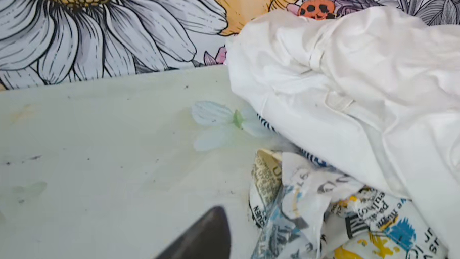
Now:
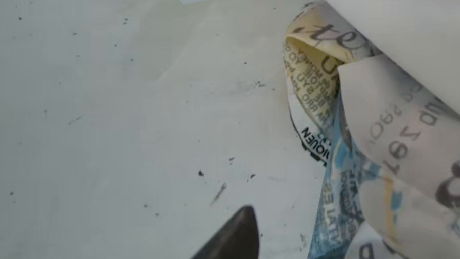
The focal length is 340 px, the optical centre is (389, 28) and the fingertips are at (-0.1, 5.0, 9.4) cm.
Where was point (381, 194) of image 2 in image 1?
[293, 195]
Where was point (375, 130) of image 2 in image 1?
[294, 170]
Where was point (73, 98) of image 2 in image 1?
[108, 201]
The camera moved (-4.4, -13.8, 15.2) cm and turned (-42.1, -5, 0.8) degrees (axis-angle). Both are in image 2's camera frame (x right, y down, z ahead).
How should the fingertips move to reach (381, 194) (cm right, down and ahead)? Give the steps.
Same point in image 1: (293, 195)
Lens distortion: small
With the camera's turn undone = (293, 195) rotated by (42.1, 5, -0.8) degrees = (331, -69)
Disparity in y = -69 − 194 = -263 px
Pixels from centre = -69 − 28 = -97 px
Depth = (focal length × move down − pixels from centre × move ahead) / disparity = (340 × (-13.8) − (-97) × 15.2) / (-263) = (-4692 − (-1474.4)) / (-263) = -3217.6 / (-263) = 12.2 cm
Right of the camera ≈ -0.2 cm
Down from the camera ≈ 5.5 cm
Offset = (right, down, depth) − fingertips = (-0.2, 5.5, 12.2) − (-0.1, 5.0, 9.4) = (-0.1, 0.5, 2.8) cm
Between the fingers? no
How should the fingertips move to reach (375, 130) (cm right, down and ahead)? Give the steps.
Same point in image 1: (294, 170)
Lens distortion: small
With the camera's turn undone = (294, 170) rotated by (42.1, 5, -0.8) degrees = (328, -91)
Disparity in y = -91 − 130 = -221 px
Pixels from centre = -91 − 28 = -119 px
Depth = (focal length × move down − pixels from centre × move ahead) / disparity = (340 × (-13.8) − (-119) × 15.2) / (-221) = (-4692 − (-1808.8)) / (-221) = -2883.2 / (-221) = 13.0 cm
Right of the camera ≈ -0.5 cm
Down from the camera ≈ 3.6 cm
Offset = (right, down, depth) − fingertips = (-0.5, 3.6, 13.0) − (-0.1, 5.0, 9.4) = (-0.4, -1.4, 3.6) cm
Between the fingers? no
